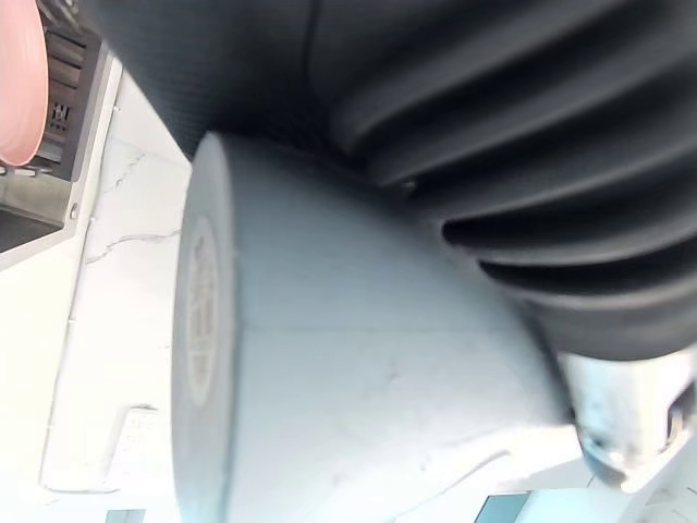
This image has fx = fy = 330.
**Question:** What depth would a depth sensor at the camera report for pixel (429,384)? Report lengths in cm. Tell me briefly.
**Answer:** Pixel (429,384) appears at a camera distance of 6.4 cm.

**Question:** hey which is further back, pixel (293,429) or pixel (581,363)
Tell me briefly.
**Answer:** Of pixel (293,429) and pixel (581,363), the one with the larger depth is pixel (581,363).

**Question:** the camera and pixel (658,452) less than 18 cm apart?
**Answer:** Yes

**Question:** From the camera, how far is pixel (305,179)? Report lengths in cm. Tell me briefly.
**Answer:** Pixel (305,179) appears at a camera distance of 6.5 cm.

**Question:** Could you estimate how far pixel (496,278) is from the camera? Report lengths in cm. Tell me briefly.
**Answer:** Pixel (496,278) is at a depth of 7.2 cm.

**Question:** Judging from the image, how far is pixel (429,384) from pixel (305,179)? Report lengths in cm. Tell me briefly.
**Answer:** Taking depth into account, pixel (429,384) and pixel (305,179) are 4.7 cm apart.

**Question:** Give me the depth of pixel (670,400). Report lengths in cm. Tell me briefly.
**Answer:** Pixel (670,400) lies at roughly 7.3 cm from the camera.

